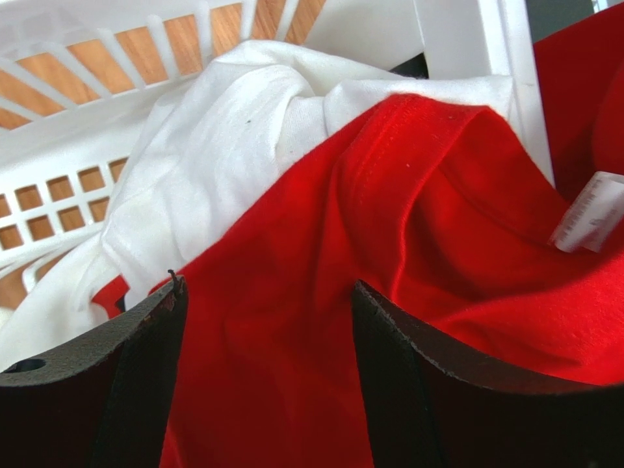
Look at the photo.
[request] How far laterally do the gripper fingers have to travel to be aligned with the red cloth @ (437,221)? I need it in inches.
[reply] 2.2 inches to the right
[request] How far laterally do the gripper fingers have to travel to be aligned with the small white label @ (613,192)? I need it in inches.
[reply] 3.8 inches to the right
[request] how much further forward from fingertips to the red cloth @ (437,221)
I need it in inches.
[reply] approx. 0.5 inches
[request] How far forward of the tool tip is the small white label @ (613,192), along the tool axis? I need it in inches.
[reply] approx. 0.2 inches
